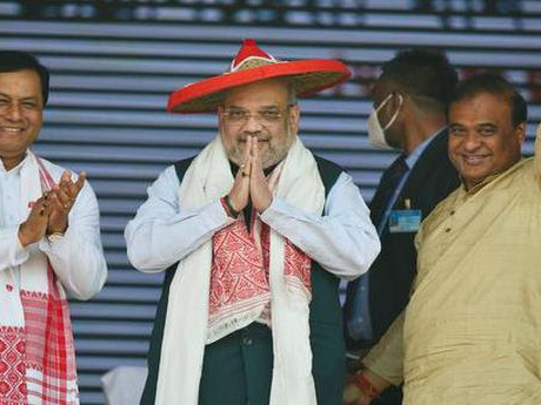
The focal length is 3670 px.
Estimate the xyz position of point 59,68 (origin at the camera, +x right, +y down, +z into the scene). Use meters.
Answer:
(-1.04, -0.66, 18.08)

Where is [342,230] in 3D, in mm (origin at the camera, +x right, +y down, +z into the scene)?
(248, 97, 12585)

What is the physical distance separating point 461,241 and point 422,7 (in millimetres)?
5639

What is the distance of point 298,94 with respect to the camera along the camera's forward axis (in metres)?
13.7

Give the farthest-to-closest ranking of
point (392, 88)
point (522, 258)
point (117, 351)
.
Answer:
point (117, 351), point (392, 88), point (522, 258)

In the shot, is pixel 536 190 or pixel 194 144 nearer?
pixel 536 190

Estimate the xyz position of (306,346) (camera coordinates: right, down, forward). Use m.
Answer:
(0.12, 0.49, 12.43)

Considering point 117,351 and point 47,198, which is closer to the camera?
point 47,198

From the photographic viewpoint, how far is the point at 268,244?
42.1 feet

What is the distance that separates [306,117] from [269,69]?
539cm

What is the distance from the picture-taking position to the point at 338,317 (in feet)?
42.2

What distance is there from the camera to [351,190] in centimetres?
1315

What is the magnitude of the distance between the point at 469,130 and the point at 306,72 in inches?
24.5

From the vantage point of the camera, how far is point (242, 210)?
1295 cm

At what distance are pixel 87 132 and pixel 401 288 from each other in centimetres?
425

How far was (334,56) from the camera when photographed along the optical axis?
18.1 metres

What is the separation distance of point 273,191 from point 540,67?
529 cm

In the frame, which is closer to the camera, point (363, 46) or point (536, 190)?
point (536, 190)

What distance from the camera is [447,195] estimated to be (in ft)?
46.7

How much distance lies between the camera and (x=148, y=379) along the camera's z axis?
1279 centimetres

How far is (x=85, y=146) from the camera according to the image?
18052 millimetres

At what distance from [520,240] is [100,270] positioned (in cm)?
157

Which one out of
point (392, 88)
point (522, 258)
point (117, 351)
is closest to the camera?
point (522, 258)
